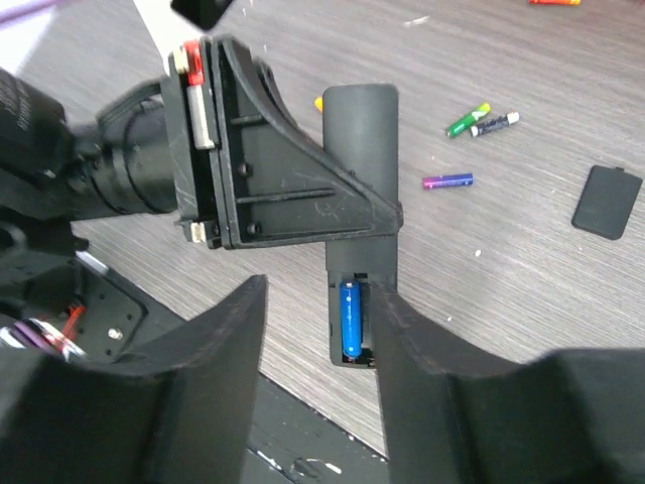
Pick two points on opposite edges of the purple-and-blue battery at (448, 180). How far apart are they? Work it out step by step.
Actual size ≈ 4.3 cm
Edge pixels: (423, 183), (473, 178)
Size in pixels = sqrt((473 - 423)^2 + (183 - 178)^2) = 50 px
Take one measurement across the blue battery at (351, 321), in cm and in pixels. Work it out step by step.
Actual size ≈ 4.1 cm
Edge pixels: (349, 281), (353, 357)
Size in pixels = sqrt((353 - 349)^2 + (357 - 281)^2) = 76 px
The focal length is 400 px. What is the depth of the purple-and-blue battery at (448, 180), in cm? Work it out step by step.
Distance from the camera = focal length * actual size / size in pixels = 400 * 4.3 / 50 = 34.4 cm
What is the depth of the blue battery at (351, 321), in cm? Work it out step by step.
Distance from the camera = focal length * actual size / size in pixels = 400 * 4.1 / 76 = 21.6 cm
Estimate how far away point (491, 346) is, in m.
0.325
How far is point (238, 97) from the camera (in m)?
0.192
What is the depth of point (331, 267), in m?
0.209
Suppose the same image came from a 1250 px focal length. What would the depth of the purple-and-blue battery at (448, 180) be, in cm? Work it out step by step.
Distance from the camera = focal length * actual size / size in pixels = 1250 * 4.3 / 50 = 107.5 cm
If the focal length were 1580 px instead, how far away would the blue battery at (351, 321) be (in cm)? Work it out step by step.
Distance from the camera = focal length * actual size / size in pixels = 1580 * 4.1 / 76 = 85.2 cm
